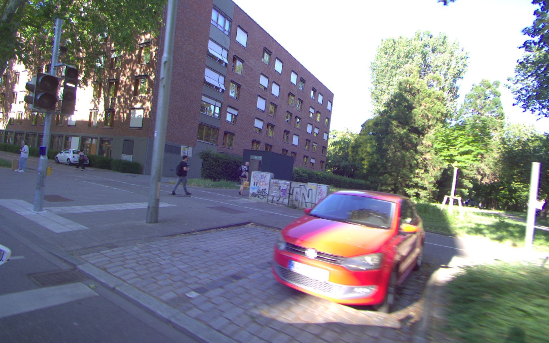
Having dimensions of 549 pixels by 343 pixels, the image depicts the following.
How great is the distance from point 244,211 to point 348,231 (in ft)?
23.2

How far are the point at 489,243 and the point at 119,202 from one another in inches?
490

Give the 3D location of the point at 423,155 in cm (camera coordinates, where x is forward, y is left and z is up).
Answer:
(3077, -1616, 244)

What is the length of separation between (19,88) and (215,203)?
167ft

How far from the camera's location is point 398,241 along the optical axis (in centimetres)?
383

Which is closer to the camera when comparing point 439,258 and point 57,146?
point 439,258

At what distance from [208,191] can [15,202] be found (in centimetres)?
947

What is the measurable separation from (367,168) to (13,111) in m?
54.1

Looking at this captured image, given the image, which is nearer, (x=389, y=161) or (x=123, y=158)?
(x=123, y=158)

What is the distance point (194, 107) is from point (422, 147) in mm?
25721

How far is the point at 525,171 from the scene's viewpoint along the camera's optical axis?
2818cm

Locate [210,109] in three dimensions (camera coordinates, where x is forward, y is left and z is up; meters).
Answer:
(34.92, 8.03, 8.32)

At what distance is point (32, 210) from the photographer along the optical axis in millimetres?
6925

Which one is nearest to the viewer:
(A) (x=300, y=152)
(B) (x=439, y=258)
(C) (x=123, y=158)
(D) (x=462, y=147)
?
(B) (x=439, y=258)

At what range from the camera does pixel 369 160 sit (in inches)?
1314

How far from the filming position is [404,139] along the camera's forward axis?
31.1 metres

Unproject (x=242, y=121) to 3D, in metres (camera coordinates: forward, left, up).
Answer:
(37.10, 4.40, 7.33)

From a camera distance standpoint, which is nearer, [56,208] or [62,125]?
[56,208]

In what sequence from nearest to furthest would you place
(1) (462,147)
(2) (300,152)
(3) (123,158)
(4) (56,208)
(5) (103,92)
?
1. (4) (56,208)
2. (1) (462,147)
3. (3) (123,158)
4. (5) (103,92)
5. (2) (300,152)

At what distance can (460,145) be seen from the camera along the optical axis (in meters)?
13.6

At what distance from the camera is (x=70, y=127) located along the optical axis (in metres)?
34.1

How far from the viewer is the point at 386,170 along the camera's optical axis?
108 feet

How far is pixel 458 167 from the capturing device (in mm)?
14289
